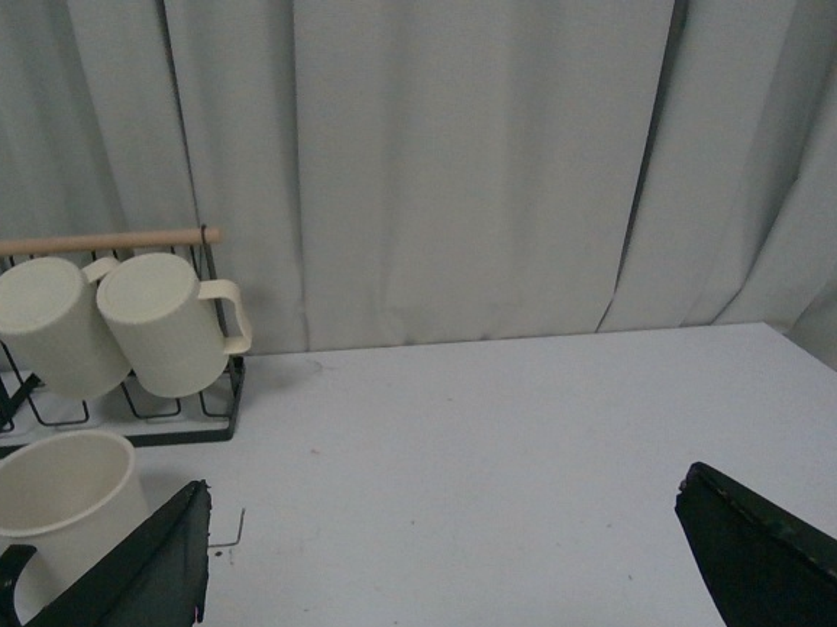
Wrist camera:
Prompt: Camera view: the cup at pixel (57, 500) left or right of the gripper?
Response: Left.

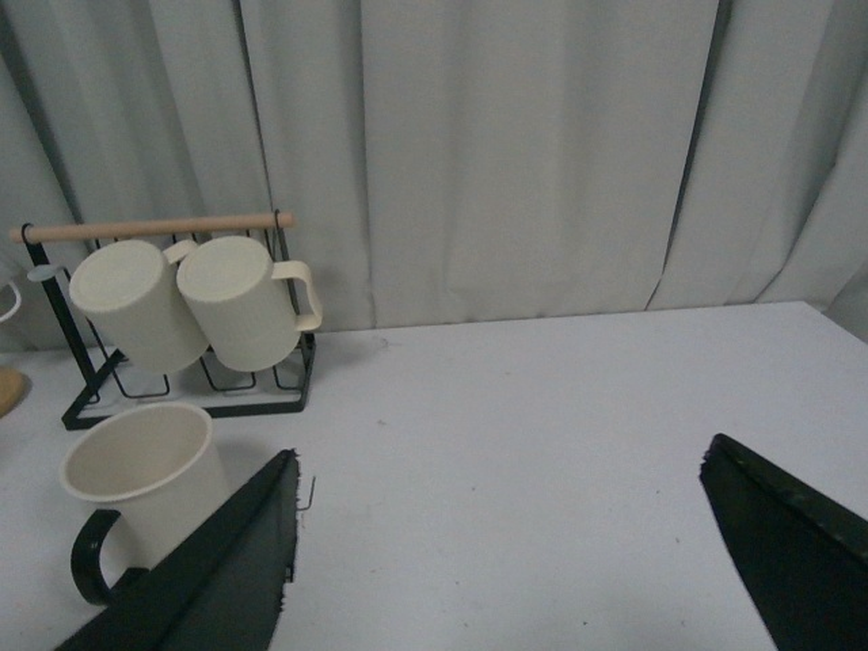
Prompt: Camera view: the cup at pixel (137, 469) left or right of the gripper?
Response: Left.

